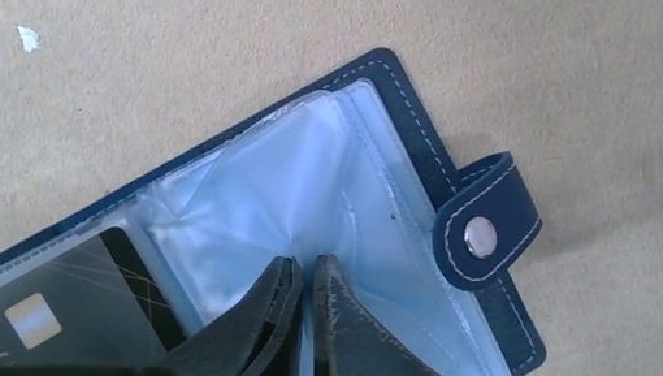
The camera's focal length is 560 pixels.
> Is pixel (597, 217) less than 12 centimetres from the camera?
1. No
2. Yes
1.
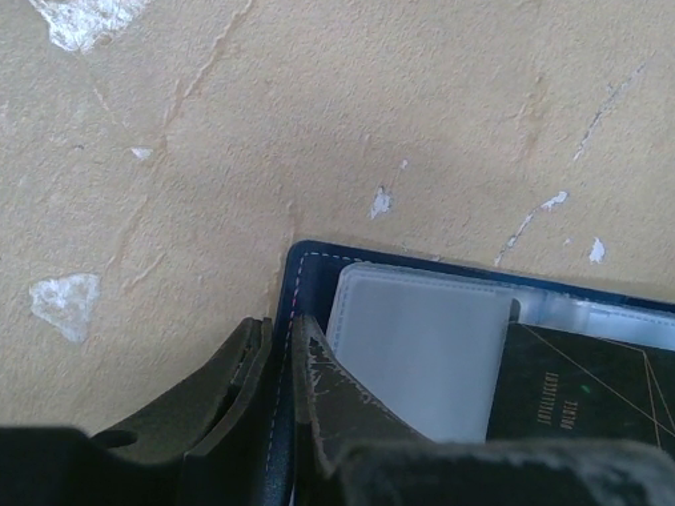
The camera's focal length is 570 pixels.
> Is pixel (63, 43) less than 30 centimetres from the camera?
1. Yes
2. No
1.
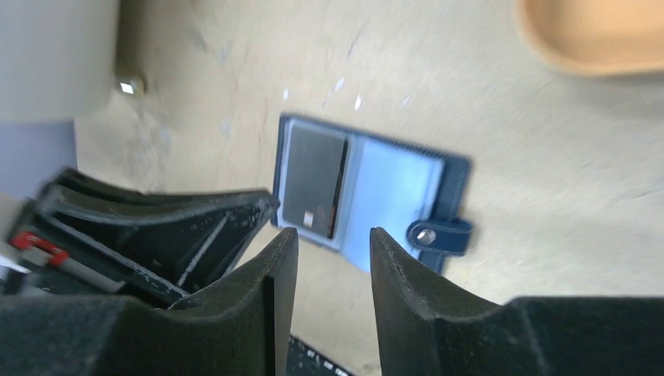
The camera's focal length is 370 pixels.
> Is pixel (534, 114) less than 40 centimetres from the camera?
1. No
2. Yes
2.
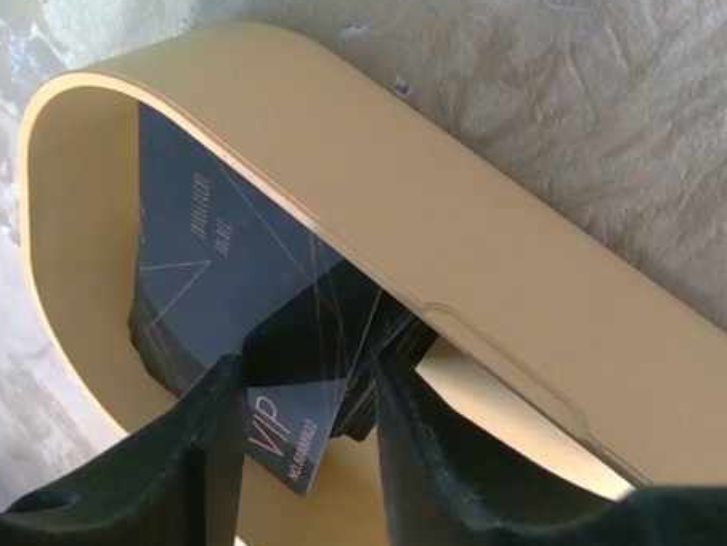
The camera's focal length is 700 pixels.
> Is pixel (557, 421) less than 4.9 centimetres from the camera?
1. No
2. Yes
1.
